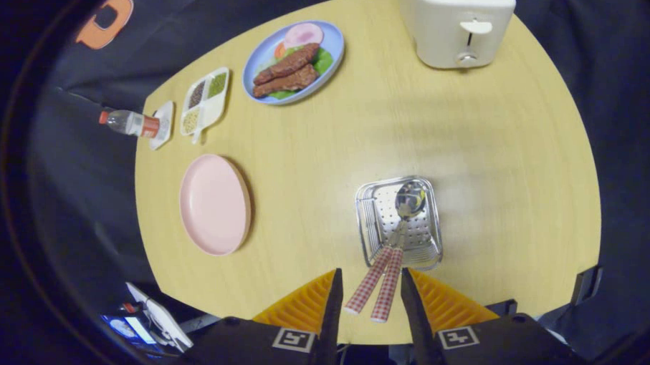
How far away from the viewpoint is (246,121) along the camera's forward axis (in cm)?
42.2

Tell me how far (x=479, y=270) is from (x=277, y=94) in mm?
456

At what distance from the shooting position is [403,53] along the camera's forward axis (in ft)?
1.037

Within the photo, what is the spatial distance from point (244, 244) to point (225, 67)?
0.446 meters

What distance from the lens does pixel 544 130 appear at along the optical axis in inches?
8.70

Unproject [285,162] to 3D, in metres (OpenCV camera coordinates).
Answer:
(-0.066, -0.036, 0.378)

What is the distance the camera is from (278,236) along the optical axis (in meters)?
0.369

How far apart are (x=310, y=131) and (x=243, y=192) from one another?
6.30 inches

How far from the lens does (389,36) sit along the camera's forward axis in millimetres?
326

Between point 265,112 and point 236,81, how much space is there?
14.7 cm

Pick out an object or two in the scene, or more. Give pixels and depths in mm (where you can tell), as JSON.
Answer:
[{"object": "toaster", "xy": [455, 15], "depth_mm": 154}, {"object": "table", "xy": [494, 147], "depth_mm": 256}, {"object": "wire cutlery holder", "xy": [393, 220]}]

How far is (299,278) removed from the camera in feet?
1.145

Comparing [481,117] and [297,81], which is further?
[297,81]

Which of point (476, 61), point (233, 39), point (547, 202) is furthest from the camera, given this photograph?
point (233, 39)

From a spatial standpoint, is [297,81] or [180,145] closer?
[297,81]

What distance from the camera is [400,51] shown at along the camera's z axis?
0.318m

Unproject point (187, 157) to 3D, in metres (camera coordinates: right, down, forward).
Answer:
(-0.340, -0.062, 0.484)

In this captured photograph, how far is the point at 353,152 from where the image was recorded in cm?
33.6
